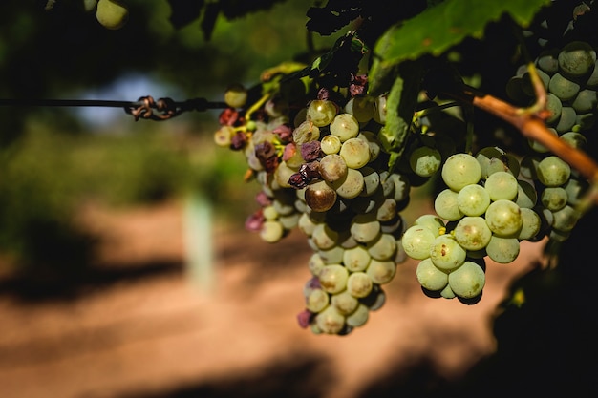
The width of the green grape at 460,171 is 0.6 inches.
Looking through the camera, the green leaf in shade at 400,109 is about 10.9 inches away.
